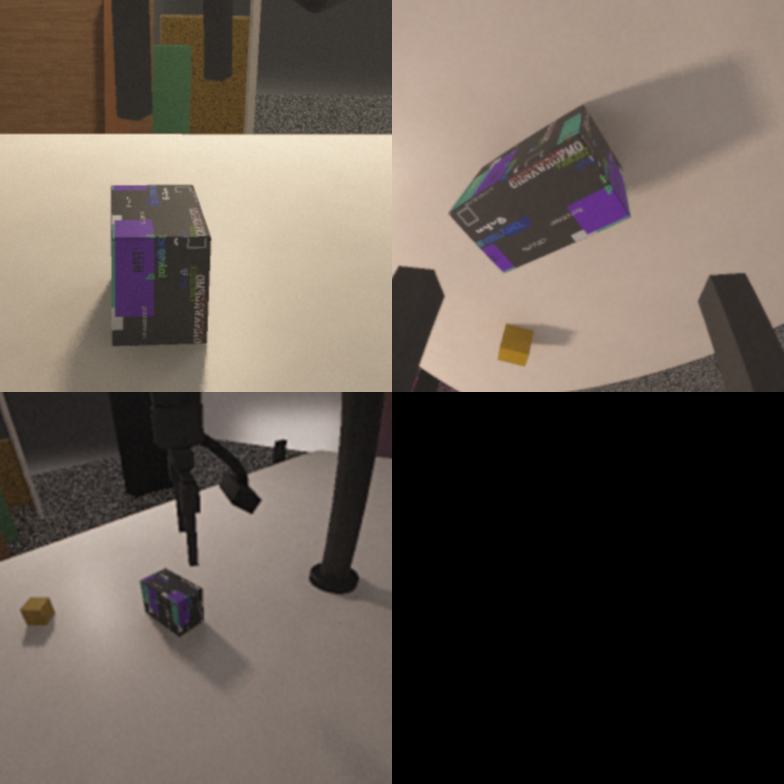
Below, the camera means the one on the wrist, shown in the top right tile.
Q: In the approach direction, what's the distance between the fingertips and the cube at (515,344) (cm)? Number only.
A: 12.1
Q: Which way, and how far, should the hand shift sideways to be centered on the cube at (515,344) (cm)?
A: left 7.0
